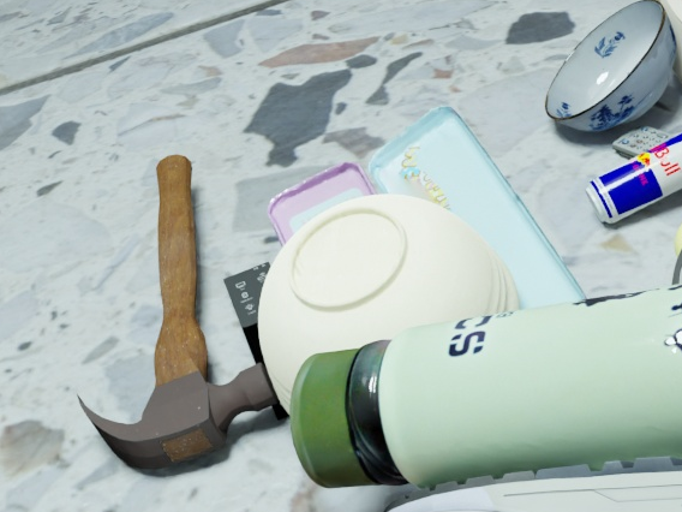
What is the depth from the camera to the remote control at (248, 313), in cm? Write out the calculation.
Edges: (261, 264), (278, 419)
Physical size across the line of sight: about 10.0 cm
Size in the image = sqrt((278 - 261)^2 + (419 - 264)^2) = 156 px
Focal length: about 1100 px
Depth = focal length * physical size / size in the image = 1100 * 10.0 / 156 = 70.5 cm
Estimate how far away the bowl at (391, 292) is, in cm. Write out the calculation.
Edges: (264, 364), (501, 259)
Physical size across the line of sight: about 14.2 cm
Size in the image = sqrt((501 - 264)^2 + (364 - 259)^2) = 259 px
Depth = focal length * physical size / size in the image = 1100 * 14.2 / 259 = 60.3 cm
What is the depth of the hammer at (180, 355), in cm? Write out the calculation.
Edges: (164, 157), (257, 411)
Physical size across the line of sight: about 18.3 cm
Size in the image = sqrt((257 - 164)^2 + (411 - 157)^2) = 270 px
Depth = focal length * physical size / size in the image = 1100 * 18.3 / 270 = 74.6 cm
